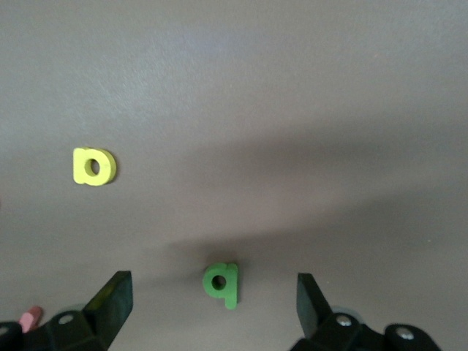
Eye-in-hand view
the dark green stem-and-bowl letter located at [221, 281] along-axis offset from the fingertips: 4 centimetres
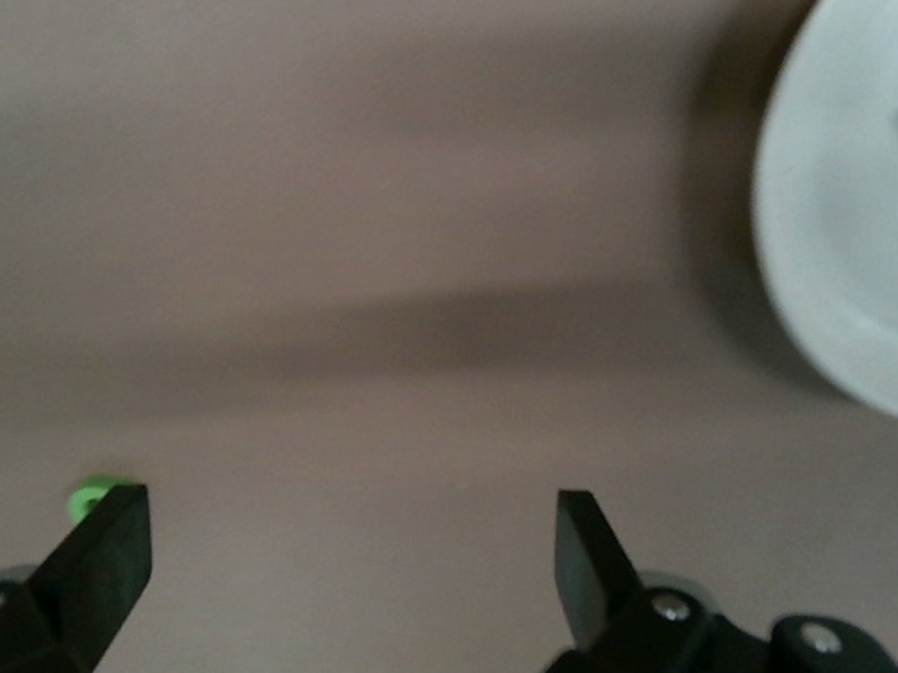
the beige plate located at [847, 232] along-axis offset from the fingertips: 7 centimetres
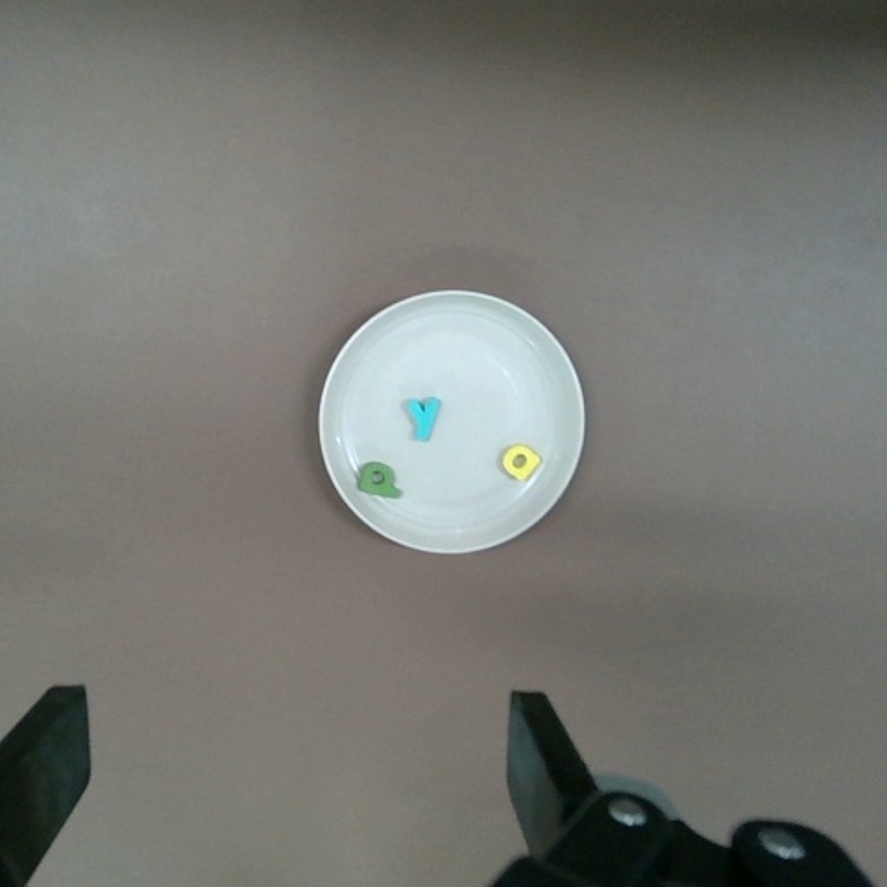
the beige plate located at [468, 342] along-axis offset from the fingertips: 39 centimetres
